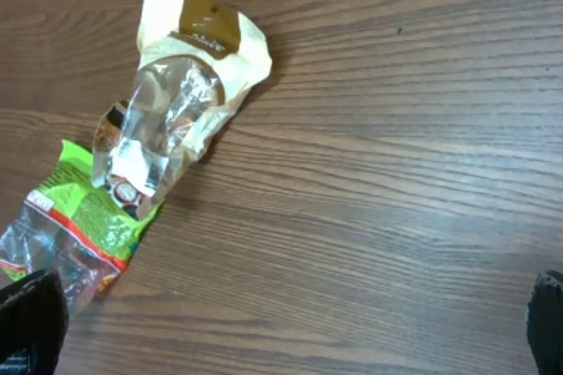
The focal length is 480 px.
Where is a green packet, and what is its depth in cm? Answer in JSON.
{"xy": [73, 234], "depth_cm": 46.6}
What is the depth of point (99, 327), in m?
0.483
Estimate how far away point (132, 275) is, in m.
0.476
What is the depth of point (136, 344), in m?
0.461
